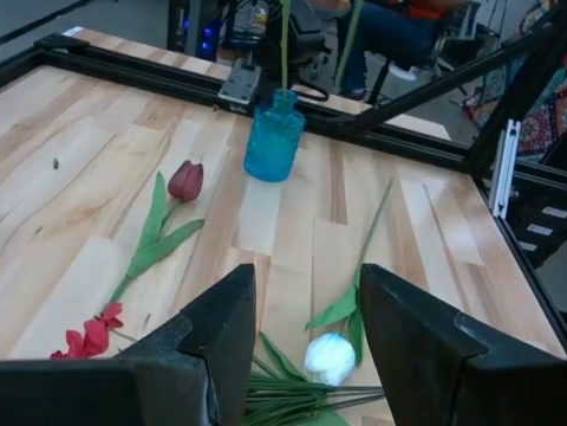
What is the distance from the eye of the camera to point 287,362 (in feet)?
1.021

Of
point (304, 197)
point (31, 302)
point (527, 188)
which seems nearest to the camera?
point (31, 302)

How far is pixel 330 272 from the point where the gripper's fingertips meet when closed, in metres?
0.300

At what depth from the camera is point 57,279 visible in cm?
31.6

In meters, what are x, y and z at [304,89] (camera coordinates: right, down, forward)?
(0.039, -0.235, 0.734)

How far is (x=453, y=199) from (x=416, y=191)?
0.196 feet

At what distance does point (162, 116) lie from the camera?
56.0cm

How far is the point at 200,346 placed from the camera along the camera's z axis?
61 mm

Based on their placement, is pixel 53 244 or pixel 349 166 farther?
pixel 349 166

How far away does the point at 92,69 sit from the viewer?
23.35 inches

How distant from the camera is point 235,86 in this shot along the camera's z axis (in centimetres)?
63.9

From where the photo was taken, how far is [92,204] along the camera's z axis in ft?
1.289

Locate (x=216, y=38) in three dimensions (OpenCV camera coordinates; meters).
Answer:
(-0.420, -1.092, 2.390)

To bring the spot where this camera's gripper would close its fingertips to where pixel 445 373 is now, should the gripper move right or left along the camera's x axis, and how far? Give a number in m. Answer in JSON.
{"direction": "right", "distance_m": 0.020}

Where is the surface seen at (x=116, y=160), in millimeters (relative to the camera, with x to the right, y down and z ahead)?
(-202, -63, 457)

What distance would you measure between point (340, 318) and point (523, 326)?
215mm

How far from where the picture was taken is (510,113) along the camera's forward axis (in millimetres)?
592

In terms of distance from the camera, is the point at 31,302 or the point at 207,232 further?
the point at 207,232

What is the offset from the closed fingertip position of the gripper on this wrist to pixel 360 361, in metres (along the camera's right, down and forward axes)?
(0.060, 0.108, 0.221)

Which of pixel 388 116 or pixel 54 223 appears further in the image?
pixel 388 116

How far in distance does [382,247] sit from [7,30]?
3.148 metres

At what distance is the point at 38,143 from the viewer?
17.42 inches

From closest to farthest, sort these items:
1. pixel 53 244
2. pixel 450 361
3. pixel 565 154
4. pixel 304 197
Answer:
1. pixel 450 361
2. pixel 53 244
3. pixel 304 197
4. pixel 565 154

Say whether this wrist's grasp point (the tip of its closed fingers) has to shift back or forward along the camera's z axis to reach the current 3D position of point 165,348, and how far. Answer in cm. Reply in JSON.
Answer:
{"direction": "back", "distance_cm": 4.9}

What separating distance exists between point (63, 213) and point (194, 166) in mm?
139

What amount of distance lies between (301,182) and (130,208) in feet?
0.729

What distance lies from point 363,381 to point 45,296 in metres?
0.269
